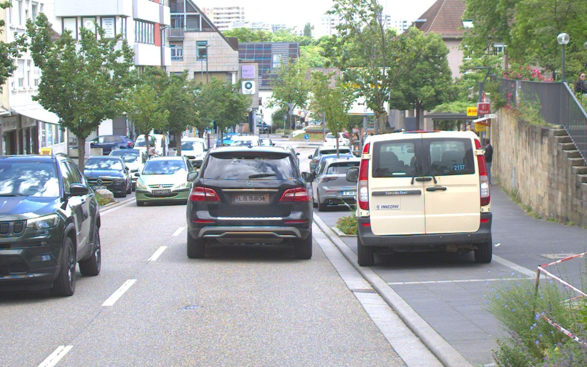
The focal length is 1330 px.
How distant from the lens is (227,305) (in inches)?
550

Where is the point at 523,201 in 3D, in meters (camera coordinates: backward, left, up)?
(-36.91, -6.37, -0.49)

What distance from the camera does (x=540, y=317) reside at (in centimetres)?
927

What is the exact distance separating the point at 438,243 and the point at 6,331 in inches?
292

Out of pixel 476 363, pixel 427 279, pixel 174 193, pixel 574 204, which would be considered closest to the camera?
pixel 476 363

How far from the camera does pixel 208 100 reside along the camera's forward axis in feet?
239

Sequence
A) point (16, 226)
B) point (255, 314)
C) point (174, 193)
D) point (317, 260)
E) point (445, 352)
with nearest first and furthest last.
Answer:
point (445, 352) → point (255, 314) → point (16, 226) → point (317, 260) → point (174, 193)

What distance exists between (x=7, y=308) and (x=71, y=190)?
10.7ft

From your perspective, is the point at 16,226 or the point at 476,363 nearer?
the point at 476,363

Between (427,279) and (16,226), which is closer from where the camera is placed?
(16,226)

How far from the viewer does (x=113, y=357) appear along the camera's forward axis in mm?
10486

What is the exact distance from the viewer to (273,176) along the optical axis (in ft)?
63.1

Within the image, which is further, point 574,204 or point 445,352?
point 574,204

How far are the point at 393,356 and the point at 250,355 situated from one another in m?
1.17

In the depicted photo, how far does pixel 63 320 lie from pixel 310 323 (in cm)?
237

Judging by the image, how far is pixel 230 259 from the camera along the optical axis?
20.0 meters

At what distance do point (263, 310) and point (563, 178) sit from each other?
15.4 metres

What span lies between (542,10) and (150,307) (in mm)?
37854

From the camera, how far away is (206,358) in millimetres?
10510

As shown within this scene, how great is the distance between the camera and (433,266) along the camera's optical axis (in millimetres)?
18360

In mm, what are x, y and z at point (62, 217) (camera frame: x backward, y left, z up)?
(-14946, 2614, -380)

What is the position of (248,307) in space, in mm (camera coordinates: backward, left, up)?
(-13958, 469, -1300)

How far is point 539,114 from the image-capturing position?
35478 mm
